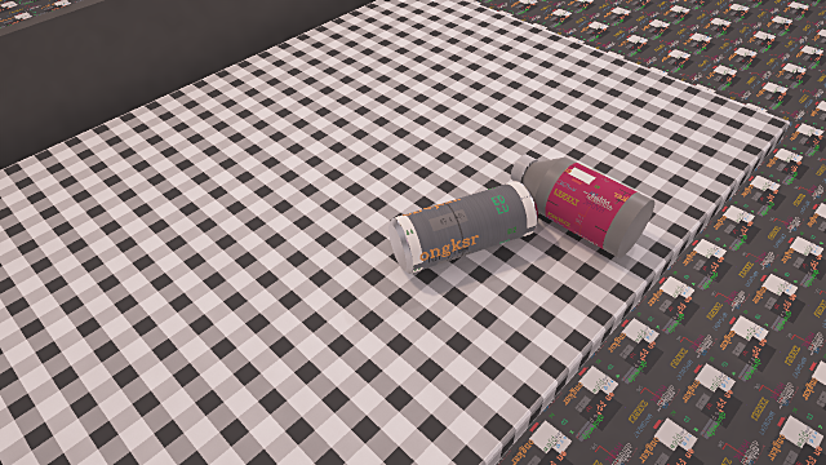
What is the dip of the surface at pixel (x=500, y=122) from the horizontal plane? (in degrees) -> 0°
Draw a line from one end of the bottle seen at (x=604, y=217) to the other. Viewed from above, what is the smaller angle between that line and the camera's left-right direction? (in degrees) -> 44°
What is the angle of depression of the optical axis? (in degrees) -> 46°
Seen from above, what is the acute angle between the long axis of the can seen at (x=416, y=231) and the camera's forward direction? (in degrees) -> 69°
